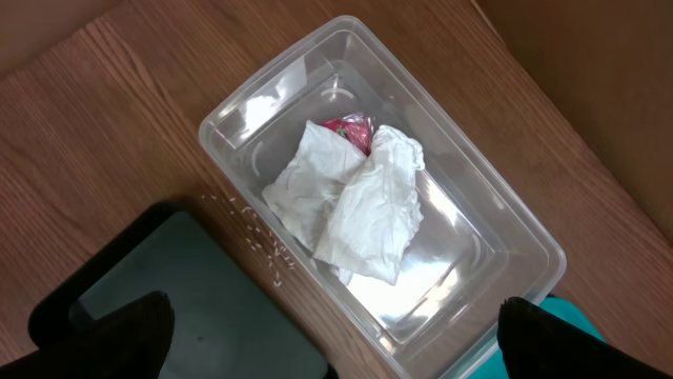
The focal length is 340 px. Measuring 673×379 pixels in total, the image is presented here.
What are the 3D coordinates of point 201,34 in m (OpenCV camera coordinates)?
(-0.166, -0.188, 0.410)

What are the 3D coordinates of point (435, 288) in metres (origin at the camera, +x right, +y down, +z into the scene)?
(0.114, 0.115, 0.399)

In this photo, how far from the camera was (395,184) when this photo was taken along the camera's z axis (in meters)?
0.356

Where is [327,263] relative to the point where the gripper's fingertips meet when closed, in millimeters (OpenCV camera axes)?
(-11, 44, 269)

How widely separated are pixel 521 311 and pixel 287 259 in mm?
325

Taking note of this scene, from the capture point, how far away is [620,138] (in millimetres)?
397

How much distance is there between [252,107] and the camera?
1.079 ft

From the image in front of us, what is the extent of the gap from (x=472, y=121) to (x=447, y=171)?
0.085m

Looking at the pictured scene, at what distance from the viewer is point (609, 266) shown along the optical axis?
1.386 ft

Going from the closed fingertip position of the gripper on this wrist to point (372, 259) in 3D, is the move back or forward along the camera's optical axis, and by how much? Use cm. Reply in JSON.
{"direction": "forward", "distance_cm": 24.8}

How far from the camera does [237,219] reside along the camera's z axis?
39.0 cm

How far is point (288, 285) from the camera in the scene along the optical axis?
387 millimetres

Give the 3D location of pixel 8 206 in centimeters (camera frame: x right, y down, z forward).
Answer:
(-36.1, 1.8, 37.0)

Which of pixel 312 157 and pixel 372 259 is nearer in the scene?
pixel 372 259

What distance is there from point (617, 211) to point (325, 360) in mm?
409

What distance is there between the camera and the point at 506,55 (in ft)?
1.451

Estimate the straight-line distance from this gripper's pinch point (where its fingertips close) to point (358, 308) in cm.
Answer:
31.1

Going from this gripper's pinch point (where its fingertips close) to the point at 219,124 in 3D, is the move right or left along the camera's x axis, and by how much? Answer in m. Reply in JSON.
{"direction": "left", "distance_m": 0.104}

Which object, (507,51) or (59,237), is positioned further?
(507,51)

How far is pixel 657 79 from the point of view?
1.065 ft

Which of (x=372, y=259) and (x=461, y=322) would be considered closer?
(x=372, y=259)

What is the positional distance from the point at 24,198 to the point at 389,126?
1.343 ft

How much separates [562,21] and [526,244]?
24.8cm

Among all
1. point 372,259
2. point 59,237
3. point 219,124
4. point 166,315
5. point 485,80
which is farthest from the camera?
point 485,80

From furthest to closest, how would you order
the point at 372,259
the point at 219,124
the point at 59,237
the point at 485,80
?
1. the point at 485,80
2. the point at 59,237
3. the point at 372,259
4. the point at 219,124

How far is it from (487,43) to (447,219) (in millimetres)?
237

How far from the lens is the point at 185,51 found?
406 mm
